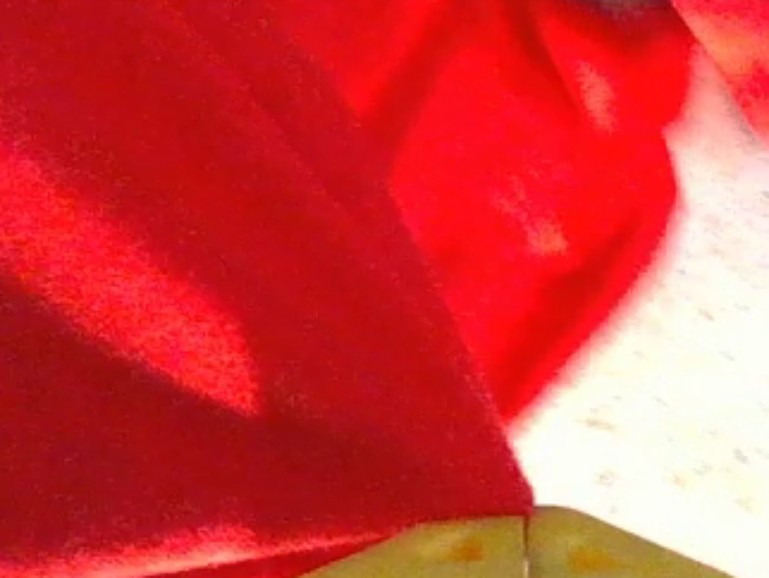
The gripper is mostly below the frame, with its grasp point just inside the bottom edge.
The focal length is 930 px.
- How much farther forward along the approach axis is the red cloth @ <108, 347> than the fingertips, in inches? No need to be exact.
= 3
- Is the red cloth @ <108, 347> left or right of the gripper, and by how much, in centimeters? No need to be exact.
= left: 8
